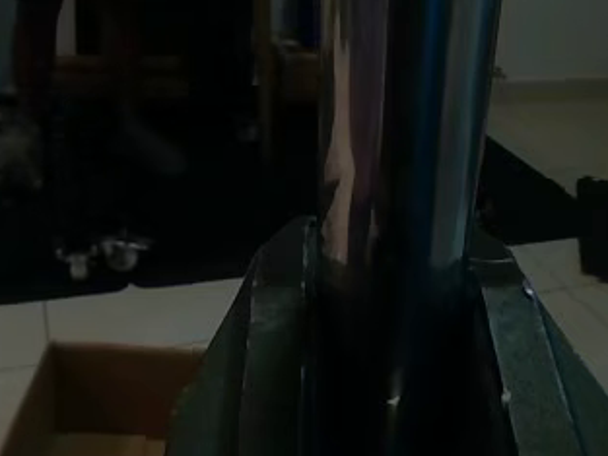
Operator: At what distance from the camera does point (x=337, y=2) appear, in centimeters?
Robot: 7.0 cm.
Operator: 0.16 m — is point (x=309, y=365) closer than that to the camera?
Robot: Yes.
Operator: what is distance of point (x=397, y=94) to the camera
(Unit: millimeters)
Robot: 69 mm.
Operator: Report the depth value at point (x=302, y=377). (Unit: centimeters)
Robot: 7.2 cm.
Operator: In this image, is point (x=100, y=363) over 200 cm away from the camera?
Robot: No.
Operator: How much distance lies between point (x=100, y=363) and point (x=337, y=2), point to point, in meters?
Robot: 1.042 m.
